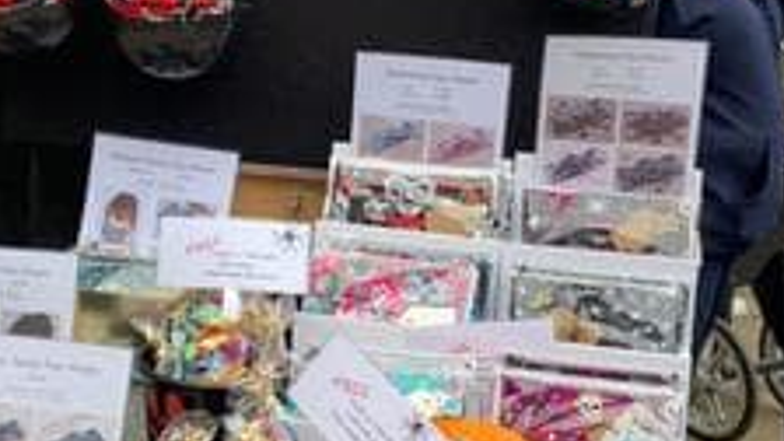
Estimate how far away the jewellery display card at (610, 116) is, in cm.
220.7
